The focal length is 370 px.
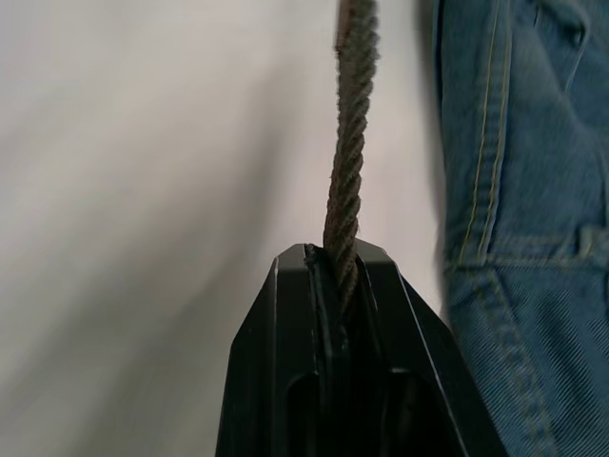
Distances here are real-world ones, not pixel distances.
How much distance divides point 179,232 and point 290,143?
64 mm

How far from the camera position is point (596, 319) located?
0.152 m

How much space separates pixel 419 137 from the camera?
0.630ft

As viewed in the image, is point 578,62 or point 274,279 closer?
point 274,279

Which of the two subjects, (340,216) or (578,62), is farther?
(578,62)

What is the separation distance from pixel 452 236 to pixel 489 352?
50 millimetres

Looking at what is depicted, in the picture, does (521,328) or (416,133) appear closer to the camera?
(521,328)

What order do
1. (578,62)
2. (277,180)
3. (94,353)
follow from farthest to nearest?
(578,62)
(277,180)
(94,353)

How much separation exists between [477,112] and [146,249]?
6.37 inches

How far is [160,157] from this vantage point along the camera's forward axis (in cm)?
15.6

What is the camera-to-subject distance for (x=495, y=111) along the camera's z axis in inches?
6.94

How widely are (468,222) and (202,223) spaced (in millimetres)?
113

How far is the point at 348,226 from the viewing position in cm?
7.3

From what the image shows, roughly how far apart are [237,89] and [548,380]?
0.586 ft

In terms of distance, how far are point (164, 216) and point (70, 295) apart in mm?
42

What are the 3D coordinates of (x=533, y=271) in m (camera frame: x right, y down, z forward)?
(0.097, 0.020, 0.154)

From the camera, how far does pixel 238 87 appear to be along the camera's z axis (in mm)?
178

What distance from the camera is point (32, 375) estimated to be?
117 millimetres

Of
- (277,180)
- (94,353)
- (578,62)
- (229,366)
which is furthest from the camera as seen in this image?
(578,62)

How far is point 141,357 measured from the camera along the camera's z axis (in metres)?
0.124

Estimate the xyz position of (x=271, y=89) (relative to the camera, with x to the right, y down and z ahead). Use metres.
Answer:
(-0.015, -0.065, 0.181)

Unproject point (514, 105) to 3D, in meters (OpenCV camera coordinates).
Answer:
(0.101, -0.056, 0.176)

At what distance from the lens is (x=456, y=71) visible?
0.192 m
